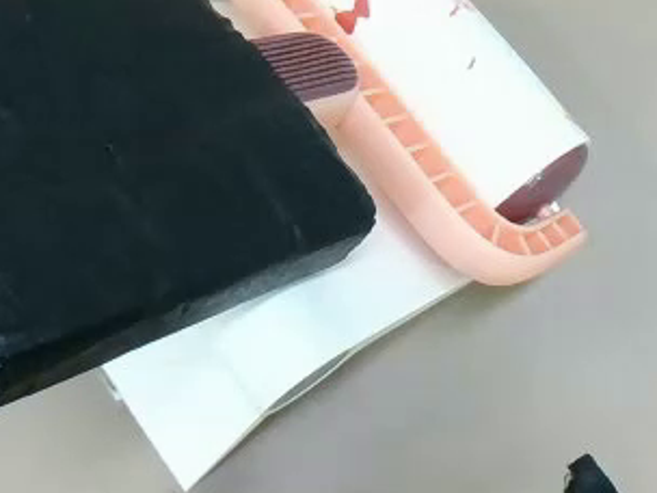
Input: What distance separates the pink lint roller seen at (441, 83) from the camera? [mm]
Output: 194 mm
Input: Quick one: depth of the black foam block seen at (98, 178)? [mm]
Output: 123 mm
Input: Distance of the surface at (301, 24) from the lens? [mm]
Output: 194 mm
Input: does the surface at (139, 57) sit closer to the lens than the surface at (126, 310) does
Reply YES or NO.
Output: NO
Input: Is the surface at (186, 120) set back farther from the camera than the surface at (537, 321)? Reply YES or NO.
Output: NO
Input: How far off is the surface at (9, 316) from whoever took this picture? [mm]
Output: 102 mm
